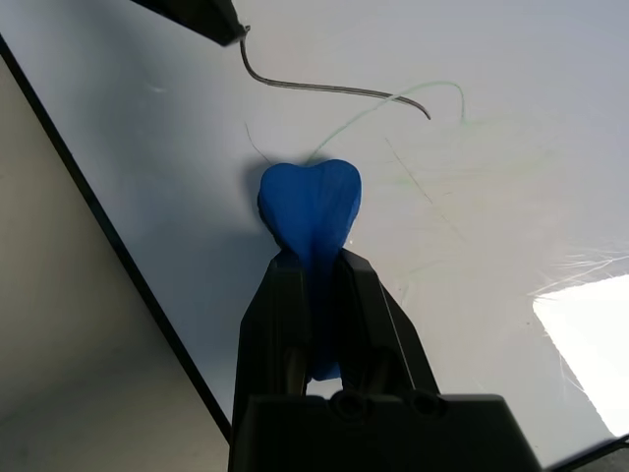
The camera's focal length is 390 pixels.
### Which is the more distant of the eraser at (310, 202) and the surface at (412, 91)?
the surface at (412, 91)

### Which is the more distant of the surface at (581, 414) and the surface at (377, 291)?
the surface at (581, 414)

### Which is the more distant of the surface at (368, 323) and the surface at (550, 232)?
the surface at (550, 232)

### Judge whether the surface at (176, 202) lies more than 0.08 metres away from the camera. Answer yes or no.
yes

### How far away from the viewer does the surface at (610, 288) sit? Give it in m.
0.16 metres

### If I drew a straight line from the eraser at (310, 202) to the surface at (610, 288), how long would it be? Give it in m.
0.13 metres

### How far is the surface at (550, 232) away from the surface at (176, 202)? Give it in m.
0.15 metres

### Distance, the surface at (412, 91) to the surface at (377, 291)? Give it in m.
0.09 metres

